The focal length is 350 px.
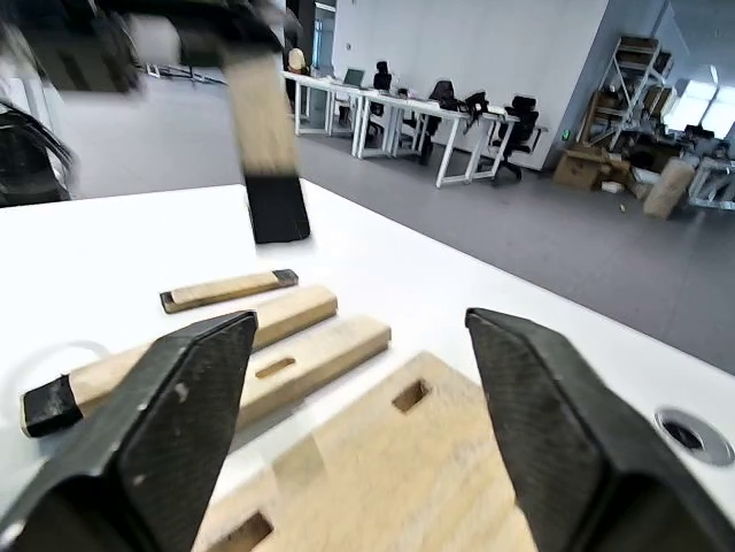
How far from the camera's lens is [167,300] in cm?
32.4

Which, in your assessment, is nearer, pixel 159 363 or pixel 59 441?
pixel 159 363

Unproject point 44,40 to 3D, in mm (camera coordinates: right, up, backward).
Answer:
(-129, 103, -136)

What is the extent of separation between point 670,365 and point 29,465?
535 millimetres

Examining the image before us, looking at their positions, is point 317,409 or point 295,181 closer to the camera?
point 295,181

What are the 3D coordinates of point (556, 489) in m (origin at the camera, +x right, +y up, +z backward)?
(0.034, -0.034, -0.061)

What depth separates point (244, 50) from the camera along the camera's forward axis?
15.7 centimetres

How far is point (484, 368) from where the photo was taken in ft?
0.303

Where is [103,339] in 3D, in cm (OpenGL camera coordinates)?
(-21.6, -3.5, -28.8)

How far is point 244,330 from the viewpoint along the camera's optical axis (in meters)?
0.095

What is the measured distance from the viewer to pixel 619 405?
0.057 meters

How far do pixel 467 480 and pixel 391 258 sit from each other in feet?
1.079

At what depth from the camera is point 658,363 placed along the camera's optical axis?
0.359 meters

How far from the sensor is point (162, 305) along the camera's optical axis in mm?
334

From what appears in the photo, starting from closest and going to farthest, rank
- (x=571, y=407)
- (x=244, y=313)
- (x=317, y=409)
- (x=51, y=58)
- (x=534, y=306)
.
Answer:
(x=571, y=407), (x=244, y=313), (x=51, y=58), (x=317, y=409), (x=534, y=306)

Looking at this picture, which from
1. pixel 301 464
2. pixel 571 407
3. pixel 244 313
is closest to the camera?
pixel 571 407

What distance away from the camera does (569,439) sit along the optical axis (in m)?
0.058

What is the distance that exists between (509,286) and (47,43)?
459 mm

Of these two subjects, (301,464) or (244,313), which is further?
(301,464)

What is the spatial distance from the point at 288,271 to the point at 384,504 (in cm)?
27.3

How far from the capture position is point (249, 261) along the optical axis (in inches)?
16.85

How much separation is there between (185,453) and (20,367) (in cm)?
28.9

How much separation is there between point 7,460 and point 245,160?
0.224 meters
